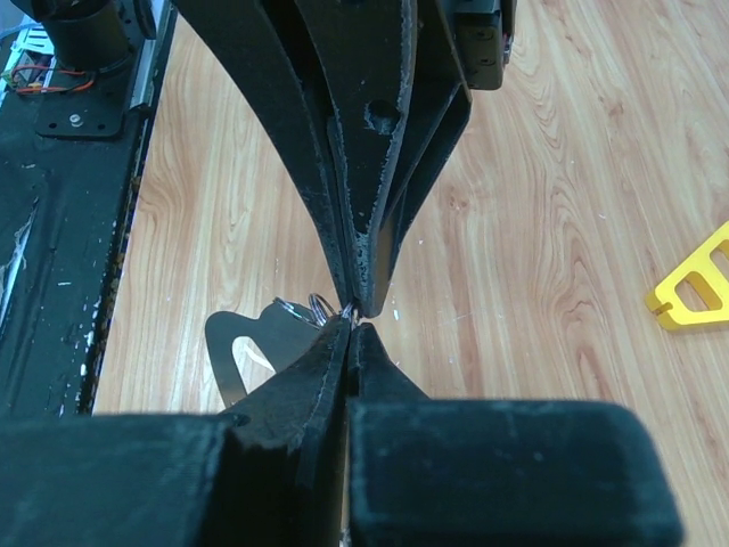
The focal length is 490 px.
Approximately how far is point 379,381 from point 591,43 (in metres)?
0.61

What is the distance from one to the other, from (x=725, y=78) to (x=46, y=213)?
71.4cm

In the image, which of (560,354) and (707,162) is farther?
(707,162)

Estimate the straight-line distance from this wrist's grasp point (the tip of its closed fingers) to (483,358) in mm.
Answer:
247

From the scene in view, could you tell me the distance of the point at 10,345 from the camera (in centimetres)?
34.4

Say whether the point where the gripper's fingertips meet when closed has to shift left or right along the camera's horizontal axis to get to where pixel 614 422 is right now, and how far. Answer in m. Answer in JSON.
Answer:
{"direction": "right", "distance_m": 0.021}

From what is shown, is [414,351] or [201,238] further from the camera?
[201,238]

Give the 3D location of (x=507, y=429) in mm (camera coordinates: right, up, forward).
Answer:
(10, -11, 33)

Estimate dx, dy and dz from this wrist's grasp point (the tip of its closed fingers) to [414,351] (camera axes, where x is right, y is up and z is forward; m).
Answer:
(0.042, -0.042, 0.221)

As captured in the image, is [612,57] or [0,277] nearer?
[0,277]

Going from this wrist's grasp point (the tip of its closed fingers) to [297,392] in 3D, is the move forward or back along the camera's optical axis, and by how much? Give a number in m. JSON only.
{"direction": "back", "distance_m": 0.059}

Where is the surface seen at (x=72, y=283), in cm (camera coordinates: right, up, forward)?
(-22.1, -0.7, 37.0)

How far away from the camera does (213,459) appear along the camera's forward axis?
0.04 m

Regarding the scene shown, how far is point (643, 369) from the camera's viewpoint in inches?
14.94

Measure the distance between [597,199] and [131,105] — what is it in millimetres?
440

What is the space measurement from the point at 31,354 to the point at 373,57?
1.175 feet

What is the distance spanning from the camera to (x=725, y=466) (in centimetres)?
35.1

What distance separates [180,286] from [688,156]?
503 mm

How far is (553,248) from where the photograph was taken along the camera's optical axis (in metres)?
0.42

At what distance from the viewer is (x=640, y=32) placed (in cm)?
57.7

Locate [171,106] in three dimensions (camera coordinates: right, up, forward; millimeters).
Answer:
(-181, 157, 458)

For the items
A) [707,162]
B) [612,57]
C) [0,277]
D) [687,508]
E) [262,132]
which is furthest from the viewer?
[612,57]

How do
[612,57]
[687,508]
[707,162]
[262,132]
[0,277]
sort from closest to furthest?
1. [687,508]
2. [0,277]
3. [262,132]
4. [707,162]
5. [612,57]

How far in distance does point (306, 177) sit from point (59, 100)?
1.395ft

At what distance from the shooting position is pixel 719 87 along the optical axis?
544mm

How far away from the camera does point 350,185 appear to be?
0.12 meters

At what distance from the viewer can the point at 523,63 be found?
532 millimetres
